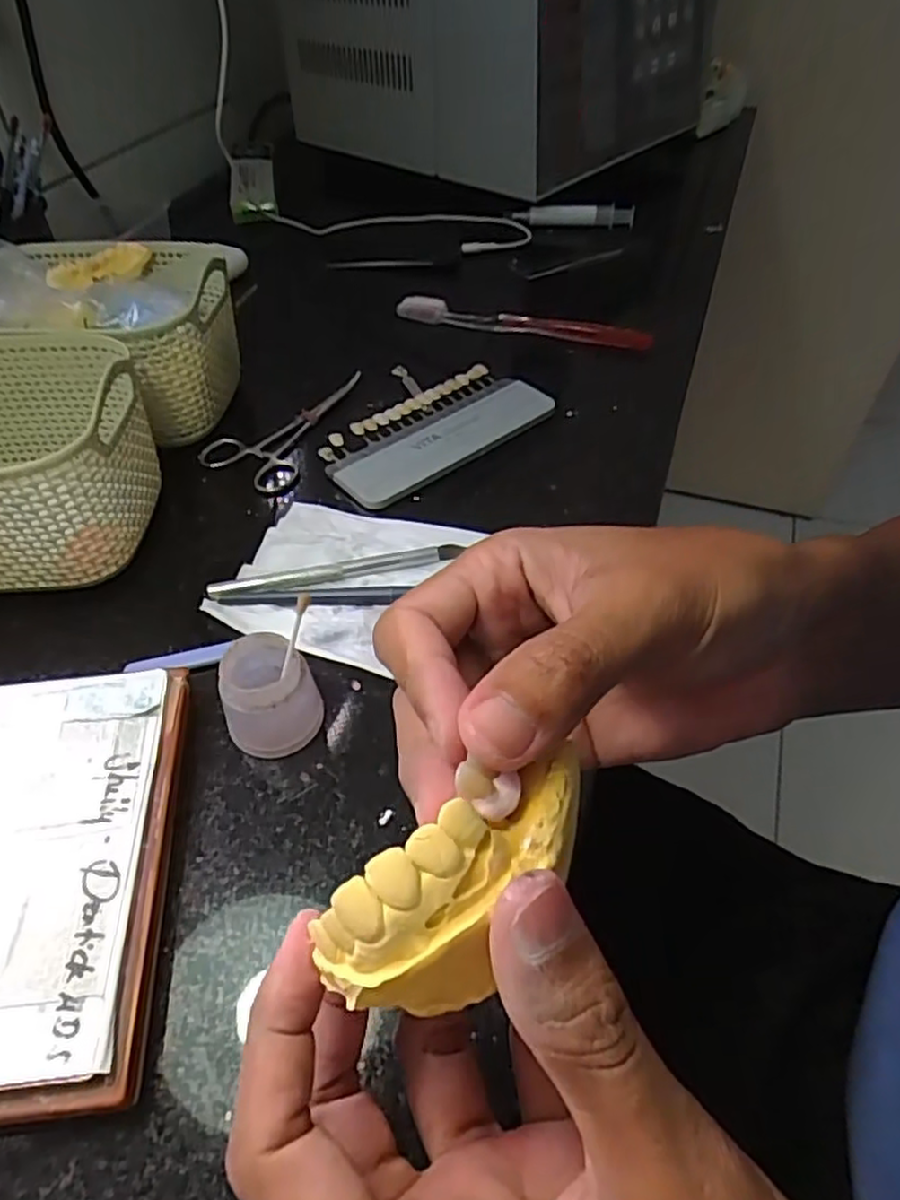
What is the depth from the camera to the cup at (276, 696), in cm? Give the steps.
Edge pixels: (270, 632), (270, 759)
Real size across the view ≈ 5.1 cm
Size in the image = 759 − 632 = 127 px
Focal length ≈ 700 px
Depth = focal length × real size ÷ size in the image = 700 × 5.1 ÷ 127 = 28.1 cm
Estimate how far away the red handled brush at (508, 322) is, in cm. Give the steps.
Edge pixels: (396, 306), (652, 342)
Real size across the view ≈ 19.1 cm
Size in the image = √((652 − 396)² + (342 − 306)²) = 259 px
Depth = focal length × real size ÷ size in the image = 700 × 19.1 ÷ 259 = 51.6 cm
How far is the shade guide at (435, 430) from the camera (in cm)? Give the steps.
Edge pixels: (333, 484), (530, 384)
Real size across the view ≈ 13.5 cm
Size in the image = √((530 − 333)² + (484 − 384)²) = 221 px
Depth = focal length × real size ÷ size in the image = 700 × 13.5 ÷ 221 = 42.8 cm
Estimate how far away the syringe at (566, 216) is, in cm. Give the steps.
Edge pixels: (512, 216), (634, 216)
Real size across the view ≈ 12.1 cm
Size in the image = 634 − 512 = 122 px
Depth = focal length × real size ÷ size in the image = 700 × 12.1 ÷ 122 = 69.4 cm
